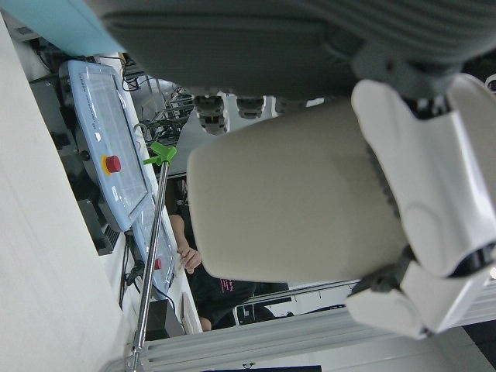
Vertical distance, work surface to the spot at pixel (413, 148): 30.4 centimetres.
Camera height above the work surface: 27.0 centimetres.
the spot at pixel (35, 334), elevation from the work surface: 0.0 centimetres.
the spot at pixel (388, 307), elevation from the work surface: 30.1 centimetres.
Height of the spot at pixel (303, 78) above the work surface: 28.7 centimetres.
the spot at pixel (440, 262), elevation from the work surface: 30.7 centimetres.
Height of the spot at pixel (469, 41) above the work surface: 31.1 centimetres.
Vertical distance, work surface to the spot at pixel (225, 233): 25.8 centimetres.
